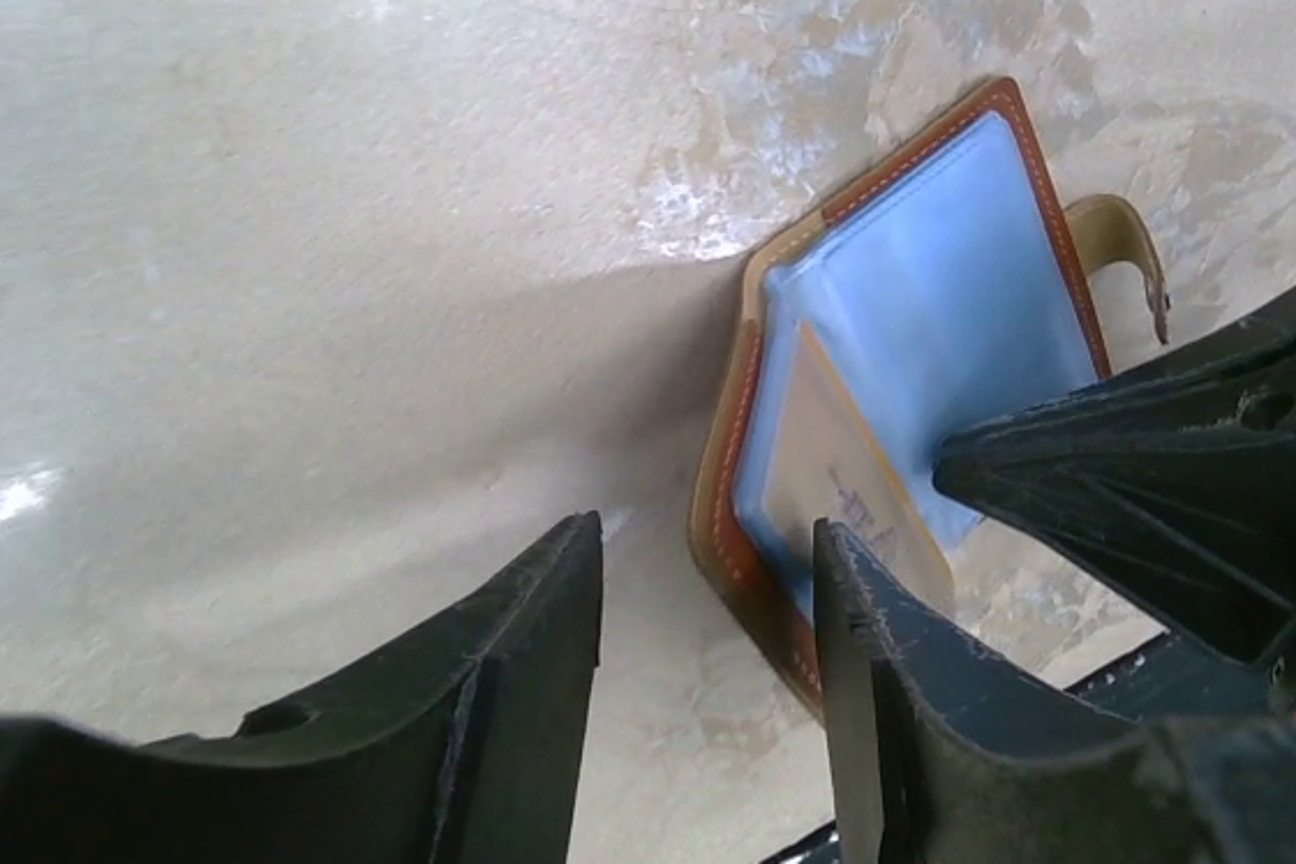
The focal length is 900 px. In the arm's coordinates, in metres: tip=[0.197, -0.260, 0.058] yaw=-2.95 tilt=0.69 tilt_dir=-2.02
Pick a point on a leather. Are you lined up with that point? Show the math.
Leather: at (1105, 229)
Spot straight below the gripper: (704, 534)
Offset right in the picture ~ 0.138 m
Offset up in the picture ~ 0.037 m
Picture right, in the arm's axes = (cos(yaw), sin(yaw)) = (cos(-2.95), sin(-2.95)) = (-0.982, -0.190)
Picture up, in the arm's axes = (-sin(yaw), cos(yaw)) = (0.190, -0.982)
Move = offset right * picture right + offset up * picture up = 0.138 * (-0.982, -0.190) + 0.037 * (0.190, -0.982) = (-0.128, -0.063) m
Goal = tip + move = (0.197, -0.260) + (-0.128, -0.063) = (0.069, -0.323) m
Distance to move = sqrt((-0.128)**2 + (-0.063)**2) = 0.143 m
Lined up (within 0.02 m)? 0.143 >= 0.02, so no
